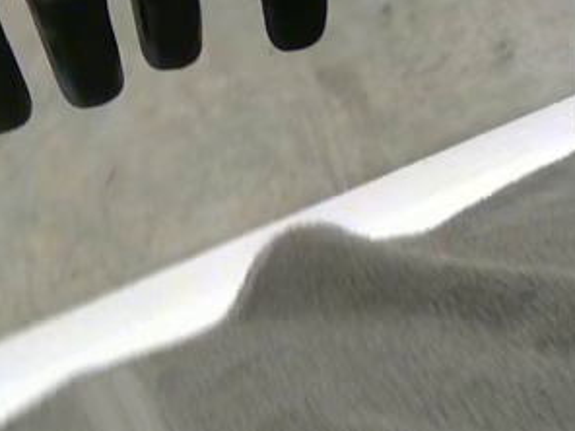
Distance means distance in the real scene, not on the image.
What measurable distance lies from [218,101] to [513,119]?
0.32m

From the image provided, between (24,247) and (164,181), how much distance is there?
0.465 feet

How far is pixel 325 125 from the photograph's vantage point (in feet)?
2.54

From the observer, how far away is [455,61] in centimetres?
80.8

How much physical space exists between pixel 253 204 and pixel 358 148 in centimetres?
12.3

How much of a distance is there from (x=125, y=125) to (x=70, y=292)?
164mm

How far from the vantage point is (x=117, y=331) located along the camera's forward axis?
1.966 ft

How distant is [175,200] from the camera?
739 millimetres

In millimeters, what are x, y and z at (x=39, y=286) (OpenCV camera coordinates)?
(-230, 67, 710)

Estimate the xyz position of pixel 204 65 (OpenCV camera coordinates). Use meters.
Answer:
(-0.077, -0.139, 0.734)

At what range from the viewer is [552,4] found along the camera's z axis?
833 millimetres

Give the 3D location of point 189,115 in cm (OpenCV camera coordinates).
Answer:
(-9.2, -9.3, 73.5)

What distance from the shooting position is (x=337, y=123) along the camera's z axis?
778 millimetres

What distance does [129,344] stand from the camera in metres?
0.56

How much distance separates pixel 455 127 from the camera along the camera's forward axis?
32.12 inches

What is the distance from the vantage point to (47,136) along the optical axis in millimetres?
701

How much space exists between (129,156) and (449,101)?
1.099 ft

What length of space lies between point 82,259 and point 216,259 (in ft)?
0.42
